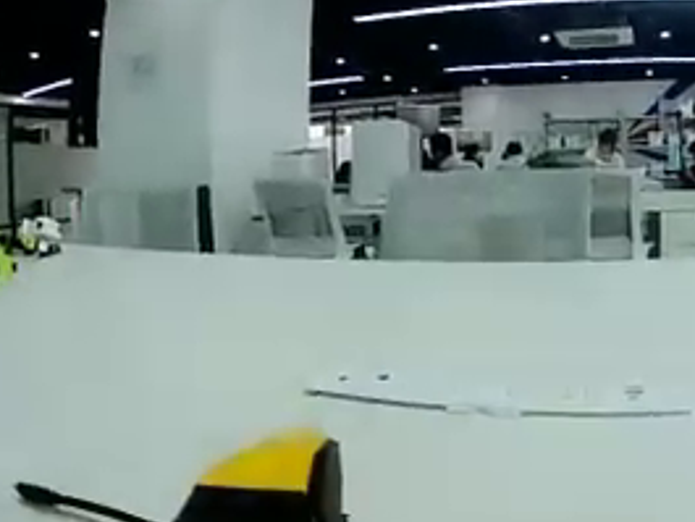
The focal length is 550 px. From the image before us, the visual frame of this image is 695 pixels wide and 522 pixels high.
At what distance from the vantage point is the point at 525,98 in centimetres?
461.4

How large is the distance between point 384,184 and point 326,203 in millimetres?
292

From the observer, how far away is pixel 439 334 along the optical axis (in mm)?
577

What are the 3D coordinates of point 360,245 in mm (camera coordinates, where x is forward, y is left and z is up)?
(2772, -66, 77)

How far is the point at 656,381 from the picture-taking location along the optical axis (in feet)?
1.225

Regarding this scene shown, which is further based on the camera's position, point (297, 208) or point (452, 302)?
point (297, 208)

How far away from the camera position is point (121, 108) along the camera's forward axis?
3165 millimetres

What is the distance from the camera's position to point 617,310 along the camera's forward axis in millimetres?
584

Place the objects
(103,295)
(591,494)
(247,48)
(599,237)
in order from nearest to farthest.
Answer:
1. (591,494)
2. (103,295)
3. (599,237)
4. (247,48)

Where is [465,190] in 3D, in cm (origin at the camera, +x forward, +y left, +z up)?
(111.7, -24.3, 14.6)

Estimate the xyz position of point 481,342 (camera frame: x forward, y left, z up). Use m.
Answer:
(0.537, -0.130, -0.082)

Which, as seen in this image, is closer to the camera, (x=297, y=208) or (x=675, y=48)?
(x=297, y=208)

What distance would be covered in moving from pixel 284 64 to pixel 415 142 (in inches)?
51.00

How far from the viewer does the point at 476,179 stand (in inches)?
43.50

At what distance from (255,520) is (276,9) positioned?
141.47 inches

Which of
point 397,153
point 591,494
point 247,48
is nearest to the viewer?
point 591,494

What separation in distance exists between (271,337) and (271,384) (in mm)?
144

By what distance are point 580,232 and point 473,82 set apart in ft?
13.835

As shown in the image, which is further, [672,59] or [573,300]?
[672,59]

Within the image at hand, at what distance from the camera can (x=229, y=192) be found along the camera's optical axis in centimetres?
305.7

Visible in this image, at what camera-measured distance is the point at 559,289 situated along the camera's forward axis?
727 millimetres

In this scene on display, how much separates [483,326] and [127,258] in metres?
0.947

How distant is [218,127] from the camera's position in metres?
2.935
